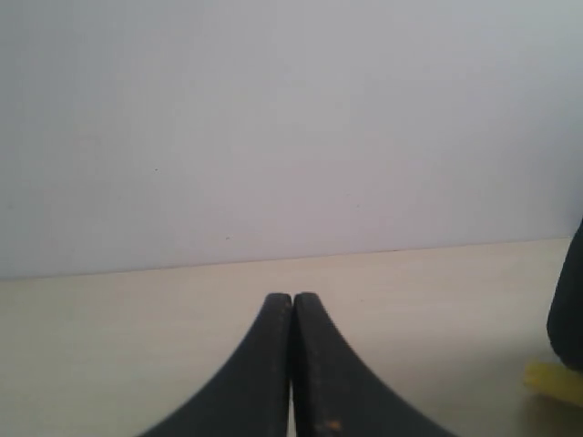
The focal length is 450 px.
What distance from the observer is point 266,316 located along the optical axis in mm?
101

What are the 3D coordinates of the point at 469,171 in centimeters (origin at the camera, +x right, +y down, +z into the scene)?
(26.9, -4.4, 67.8)

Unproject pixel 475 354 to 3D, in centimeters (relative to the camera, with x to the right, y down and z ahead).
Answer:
(18.9, 15.7, 46.3)

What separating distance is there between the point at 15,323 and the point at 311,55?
20.75 inches

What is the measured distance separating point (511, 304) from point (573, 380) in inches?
7.34

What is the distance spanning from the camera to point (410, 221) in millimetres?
705

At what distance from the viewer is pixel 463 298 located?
1.849 feet

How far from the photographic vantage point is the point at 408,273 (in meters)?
0.631

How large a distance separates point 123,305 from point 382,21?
0.515m

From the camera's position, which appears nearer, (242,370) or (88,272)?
(242,370)

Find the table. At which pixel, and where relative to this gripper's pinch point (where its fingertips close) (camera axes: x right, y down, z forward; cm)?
[138,319], offset (-19.3, 11.9, 45.4)

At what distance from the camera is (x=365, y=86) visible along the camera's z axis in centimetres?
63.0

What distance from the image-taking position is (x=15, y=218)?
2.260 ft

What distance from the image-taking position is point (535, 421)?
377 millimetres

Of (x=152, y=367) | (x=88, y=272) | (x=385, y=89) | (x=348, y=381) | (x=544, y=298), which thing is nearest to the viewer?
(x=348, y=381)

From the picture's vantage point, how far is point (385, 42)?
0.610 meters

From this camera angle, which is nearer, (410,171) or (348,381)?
(348,381)

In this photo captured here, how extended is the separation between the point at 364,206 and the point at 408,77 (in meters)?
0.198
